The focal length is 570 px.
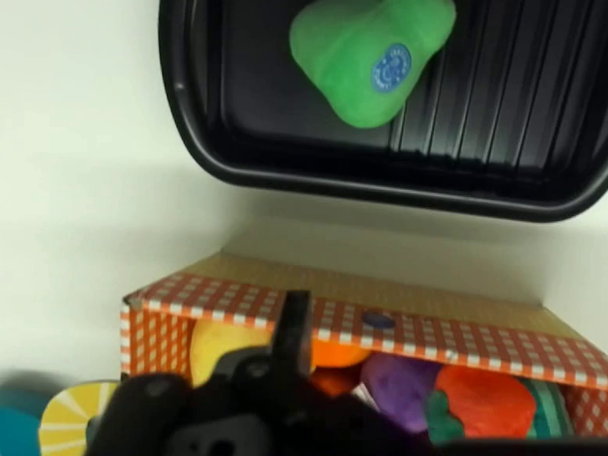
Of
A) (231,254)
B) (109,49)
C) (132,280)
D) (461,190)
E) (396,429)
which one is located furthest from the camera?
(132,280)

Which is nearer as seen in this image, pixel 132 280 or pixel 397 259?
pixel 397 259

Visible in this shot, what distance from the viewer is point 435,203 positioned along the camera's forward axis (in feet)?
1.058

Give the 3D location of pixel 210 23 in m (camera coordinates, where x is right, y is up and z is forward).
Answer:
(-0.051, 0.112, 0.321)

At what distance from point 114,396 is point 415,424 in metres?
0.247

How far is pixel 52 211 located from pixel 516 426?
31.7 centimetres

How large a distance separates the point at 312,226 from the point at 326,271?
1.21 inches

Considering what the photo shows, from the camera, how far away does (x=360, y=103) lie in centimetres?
27.7

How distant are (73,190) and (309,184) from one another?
0.540 ft

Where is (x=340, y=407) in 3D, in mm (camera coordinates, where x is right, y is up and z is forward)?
(6, -30, 96)

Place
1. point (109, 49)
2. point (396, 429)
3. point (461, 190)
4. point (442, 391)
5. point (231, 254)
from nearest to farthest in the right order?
point (396, 429), point (442, 391), point (461, 190), point (109, 49), point (231, 254)

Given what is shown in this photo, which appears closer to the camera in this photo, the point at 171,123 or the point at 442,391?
the point at 442,391

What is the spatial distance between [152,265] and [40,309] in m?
0.098

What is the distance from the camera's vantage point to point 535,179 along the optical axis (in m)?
0.328

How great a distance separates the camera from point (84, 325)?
1.426 ft

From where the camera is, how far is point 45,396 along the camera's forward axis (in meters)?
0.463

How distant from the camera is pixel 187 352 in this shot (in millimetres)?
351

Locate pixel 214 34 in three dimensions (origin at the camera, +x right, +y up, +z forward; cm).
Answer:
(-4.9, 10.8, 32.6)

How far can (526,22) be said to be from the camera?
299 mm

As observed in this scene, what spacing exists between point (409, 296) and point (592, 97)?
0.498 feet

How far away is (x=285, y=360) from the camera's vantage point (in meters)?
0.123

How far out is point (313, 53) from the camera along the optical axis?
0.280 metres

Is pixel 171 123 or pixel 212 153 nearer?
pixel 212 153
